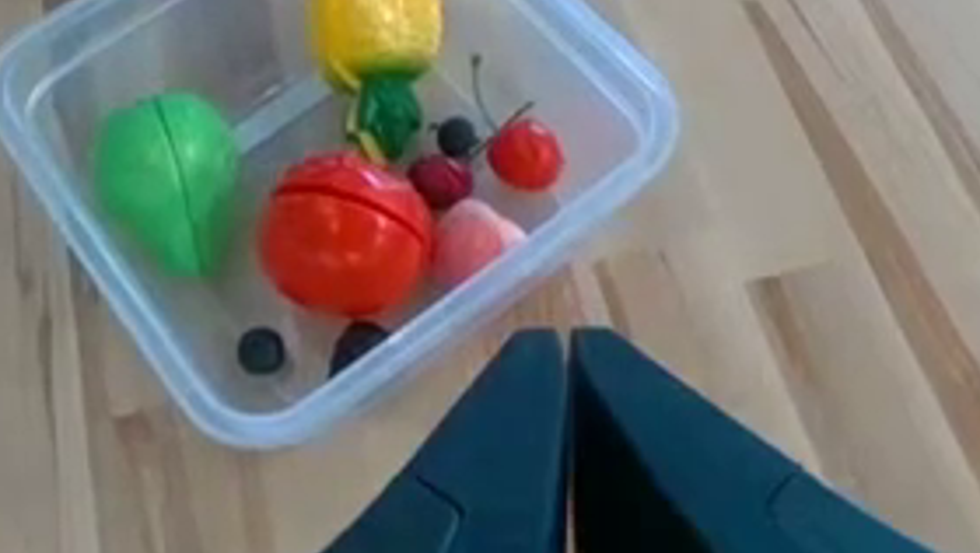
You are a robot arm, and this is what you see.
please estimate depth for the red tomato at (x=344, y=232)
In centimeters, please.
35.0 cm
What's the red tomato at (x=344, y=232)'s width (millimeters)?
55 mm
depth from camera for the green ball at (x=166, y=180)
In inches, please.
14.6 in
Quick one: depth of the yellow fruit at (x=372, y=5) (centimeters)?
39.0 cm
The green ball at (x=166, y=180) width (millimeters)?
48 mm
